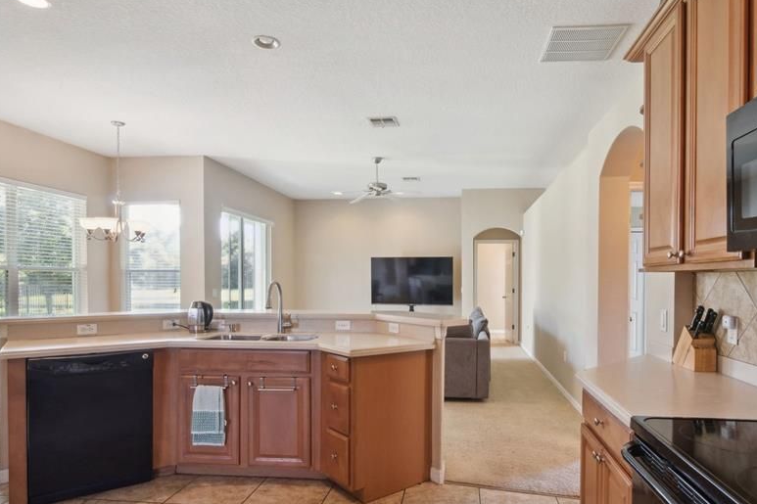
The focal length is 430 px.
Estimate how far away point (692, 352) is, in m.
1.93
